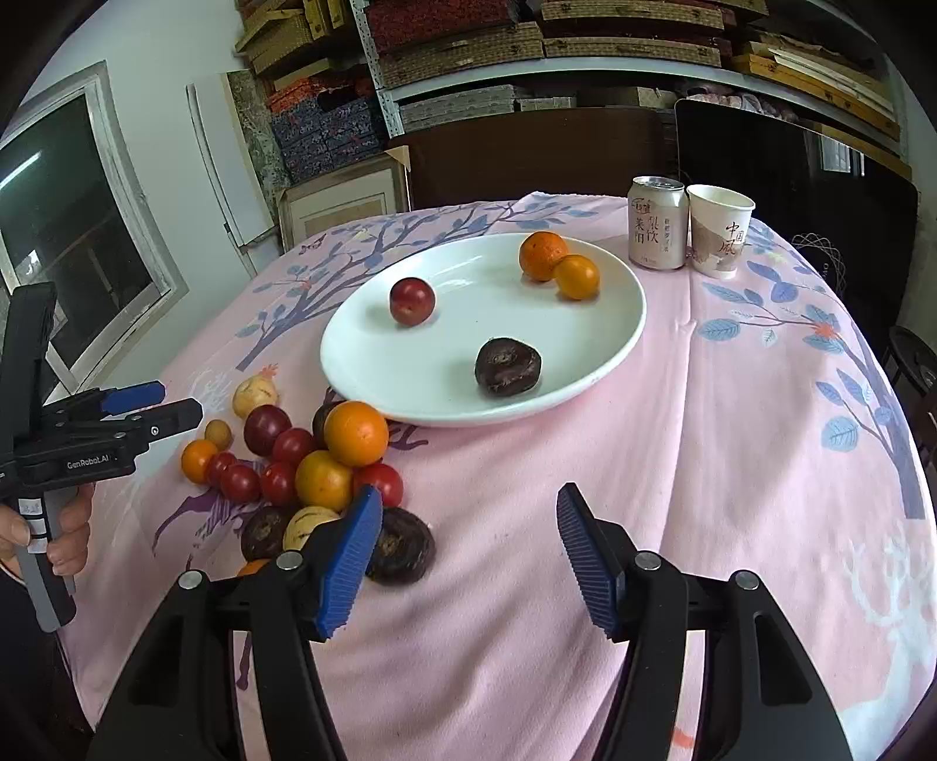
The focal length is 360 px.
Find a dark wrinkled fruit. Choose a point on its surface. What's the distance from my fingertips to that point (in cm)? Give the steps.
Where the fingertips would meet: at (474, 498), depth ≈ 12.9 cm
Dark wrinkled fruit: at (507, 366), depth ≈ 21.6 cm
Forward = object depth - fingertip depth = 21.6 - 12.9 = 8.7 cm
Right of the fingertips ≈ 2.1 cm
Down from the fingertips ≈ -5.6 cm
Distance = √(forward² + right² + down²) = √(8.7² + 2.1² + (-5.6)²) = 10.6 cm
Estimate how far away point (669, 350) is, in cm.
23.4
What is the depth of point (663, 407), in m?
0.203
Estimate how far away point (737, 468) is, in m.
0.158
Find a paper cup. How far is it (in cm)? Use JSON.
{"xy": [719, 230], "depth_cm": 24.7}
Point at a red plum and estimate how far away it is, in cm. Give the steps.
Pixel: (411, 301)
Opposite edges: (412, 277), (412, 326)
Apparent size = 326 - 277 = 49 px
Actual size ≈ 4.2 cm
Depth = focal length × actual size / apparent size = 360 × 4.2 / 49 = 30.9 cm
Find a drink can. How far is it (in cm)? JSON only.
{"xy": [657, 222], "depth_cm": 27.8}
